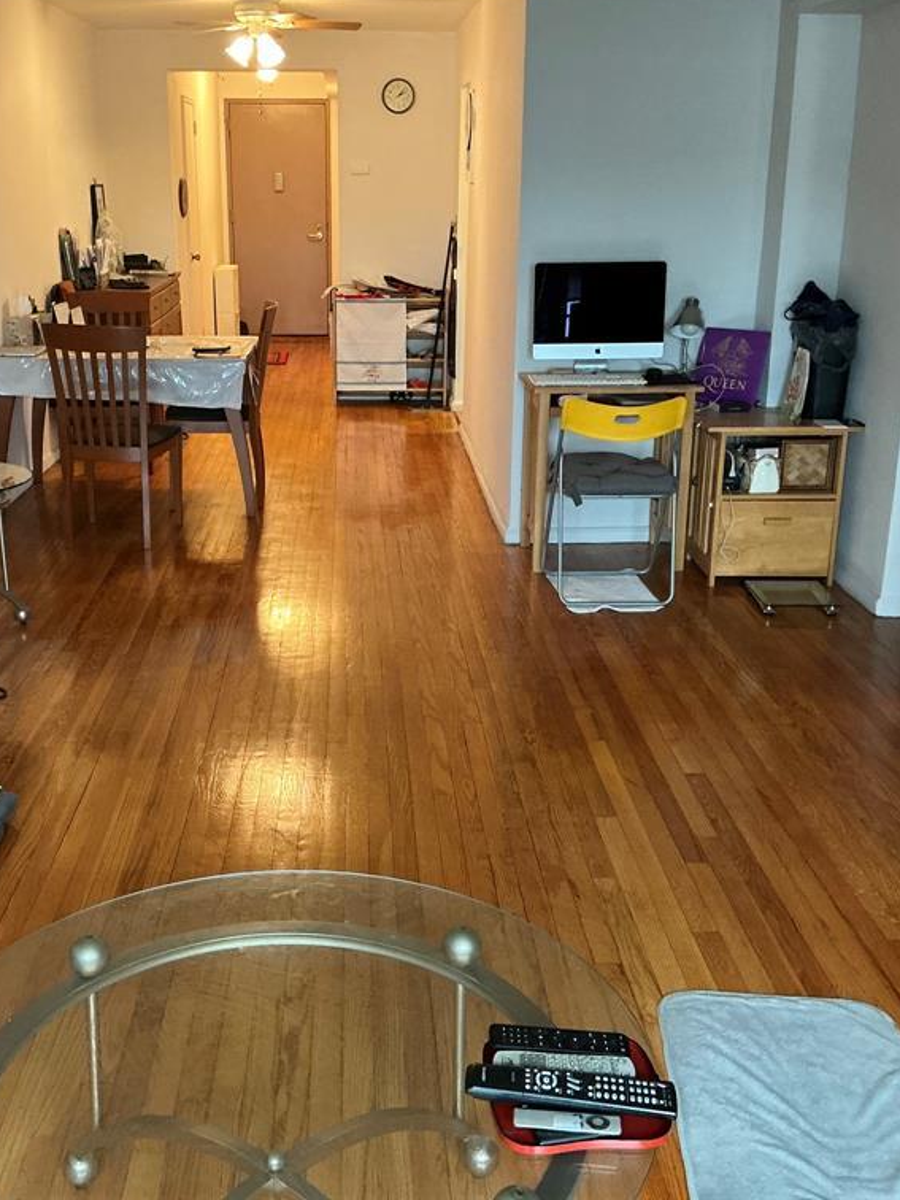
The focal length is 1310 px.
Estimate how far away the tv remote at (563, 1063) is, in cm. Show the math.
Edge pixels: (493, 1056), (635, 1066)
Actual size ~ 17.7 cm
Size in pixels = sqrt((635 - 493)**2 + (1066 - 1056)**2) = 142 px
Distance from the camera = focal length * actual size / size in pixels = 1310 * 17.7 / 142 = 163.3 cm
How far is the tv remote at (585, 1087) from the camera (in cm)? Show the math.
Edge pixels: (464, 1082), (677, 1099)
Actual size ~ 23.9 cm
Size in pixels = sqrt((677 - 464)**2 + (1099 - 1082)**2) = 214 px
Distance from the camera = focal length * actual size / size in pixels = 1310 * 23.9 / 214 = 146.3 cm
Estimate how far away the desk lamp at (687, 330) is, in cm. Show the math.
Edge pixels: (699, 299), (677, 369)
Actual size ~ 28.8 cm
Size in pixels = sqrt((699 - 677)**2 + (369 - 299)**2) = 73 px
Distance from the camera = focal length * actual size / size in pixels = 1310 * 28.8 / 73 = 516.8 cm
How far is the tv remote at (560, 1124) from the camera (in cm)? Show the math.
Edge pixels: (512, 1118), (621, 1128)
Actual size ~ 12.9 cm
Size in pixels = sqrt((621 - 512)**2 + (1128 - 1118)**2) = 109 px
Distance from the camera = focal length * actual size / size in pixels = 1310 * 12.9 / 109 = 155.0 cm
